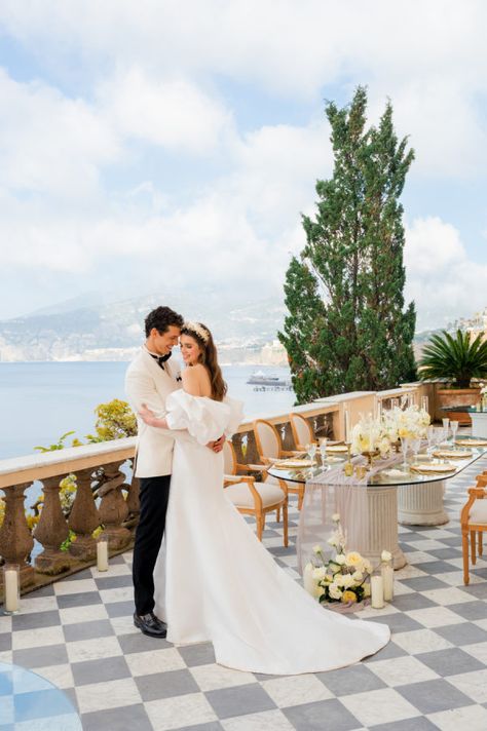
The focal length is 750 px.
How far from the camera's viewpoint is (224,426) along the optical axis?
3529 millimetres

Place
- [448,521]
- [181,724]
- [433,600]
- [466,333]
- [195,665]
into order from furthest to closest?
[466,333] > [448,521] > [433,600] > [195,665] > [181,724]

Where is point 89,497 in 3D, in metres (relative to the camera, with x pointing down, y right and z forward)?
(0.84, -0.98, 4.79)

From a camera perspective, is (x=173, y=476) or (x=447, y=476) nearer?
(x=173, y=476)

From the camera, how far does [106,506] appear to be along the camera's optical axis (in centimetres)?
505

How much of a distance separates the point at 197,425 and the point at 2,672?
1.54 meters

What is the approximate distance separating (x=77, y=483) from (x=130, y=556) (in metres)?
0.61

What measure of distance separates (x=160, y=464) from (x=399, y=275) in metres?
10.3

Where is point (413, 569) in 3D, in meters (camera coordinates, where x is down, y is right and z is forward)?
(1.24, 1.04, 4.60)

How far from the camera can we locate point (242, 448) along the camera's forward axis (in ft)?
24.2

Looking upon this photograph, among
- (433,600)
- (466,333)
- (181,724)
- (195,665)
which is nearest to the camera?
(181,724)

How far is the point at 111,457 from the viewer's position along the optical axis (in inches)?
190

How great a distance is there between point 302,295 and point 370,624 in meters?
10.2

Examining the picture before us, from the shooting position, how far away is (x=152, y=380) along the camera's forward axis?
12.0ft

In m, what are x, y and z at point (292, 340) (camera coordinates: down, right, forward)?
(-0.45, 0.88, 13.61)

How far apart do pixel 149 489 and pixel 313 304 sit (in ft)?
33.0

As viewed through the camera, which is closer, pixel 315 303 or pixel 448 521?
pixel 448 521

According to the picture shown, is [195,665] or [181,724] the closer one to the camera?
[181,724]

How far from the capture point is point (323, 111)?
13.2 m

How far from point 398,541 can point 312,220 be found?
31.0ft

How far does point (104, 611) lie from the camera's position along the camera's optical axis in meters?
3.91

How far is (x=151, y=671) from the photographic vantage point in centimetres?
317

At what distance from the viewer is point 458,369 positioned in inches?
496
